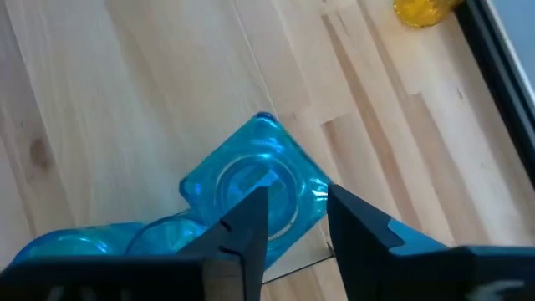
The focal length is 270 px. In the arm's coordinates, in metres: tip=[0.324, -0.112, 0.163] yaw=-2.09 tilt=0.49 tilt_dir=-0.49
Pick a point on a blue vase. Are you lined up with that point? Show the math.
Blue vase: at (259, 159)
Where the gripper would land: (285, 191)
Error right in the picture ~ -0.018 m
Error up in the picture ~ 0.017 m
Picture right, in the arm's axes = (cos(yaw), sin(yaw)) = (cos(-2.09), sin(-2.09)) = (-0.496, -0.868)
Picture up, in the arm's axes = (-sin(yaw), cos(yaw)) = (0.868, -0.496)
Move = error right * picture right + error up * picture up = -0.018 * (-0.496, -0.868) + 0.017 * (0.868, -0.496) = (0.024, 0.007) m
New position = tip + move = (0.324, -0.112) + (0.024, 0.007) = (0.348, -0.105) m
Length of the move = sqrt(0.024**2 + 0.007**2) = 0.025 m
Lined up (within 0.02 m)? 0.025 >= 0.02, so no
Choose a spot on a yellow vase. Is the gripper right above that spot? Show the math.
Yellow vase: at (420, 12)
Where the gripper would land: (285, 191)
Error right in the picture ~ 0.142 m
Error up in the picture ~ 0.183 m
Picture right, in the arm's axes = (cos(yaw), sin(yaw)) = (cos(-2.09), sin(-2.09)) = (-0.496, -0.868)
Picture up, in the arm's axes = (-sin(yaw), cos(yaw)) = (0.868, -0.496)
Move = error right * picture right + error up * picture up = 0.142 * (-0.496, -0.868) + 0.183 * (0.868, -0.496) = (0.088, -0.214) m
New position = tip + move = (0.324, -0.112) + (0.088, -0.214) = (0.412, -0.326) m
Length of the move = sqrt(0.088**2 + (-0.214)**2) = 0.231 m
Lined up (within 0.02 m)? 0.231 >= 0.02, so no
